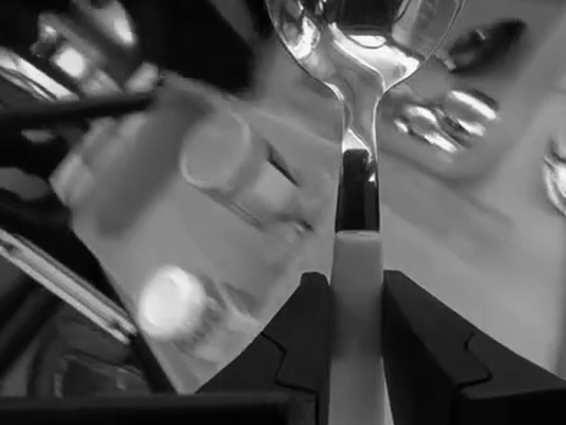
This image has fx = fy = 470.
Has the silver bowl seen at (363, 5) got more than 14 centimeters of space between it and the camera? no
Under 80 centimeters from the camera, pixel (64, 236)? yes
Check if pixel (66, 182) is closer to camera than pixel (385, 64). no
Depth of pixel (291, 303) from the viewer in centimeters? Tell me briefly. 8.8 centimeters, roughly.
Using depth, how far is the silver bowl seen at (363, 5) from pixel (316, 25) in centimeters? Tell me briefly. Straight line: 1.0 centimeters.
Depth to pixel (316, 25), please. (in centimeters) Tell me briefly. 9.6 centimeters, roughly.
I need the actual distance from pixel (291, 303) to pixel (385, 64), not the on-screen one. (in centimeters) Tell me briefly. The distance is about 5.3 centimeters.
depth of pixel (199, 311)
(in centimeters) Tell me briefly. Roughly 29.3 centimeters from the viewpoint.
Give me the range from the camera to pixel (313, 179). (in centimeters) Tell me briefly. I'd estimate 34.2 centimeters.
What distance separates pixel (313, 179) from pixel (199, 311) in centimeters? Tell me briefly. 12.2 centimeters
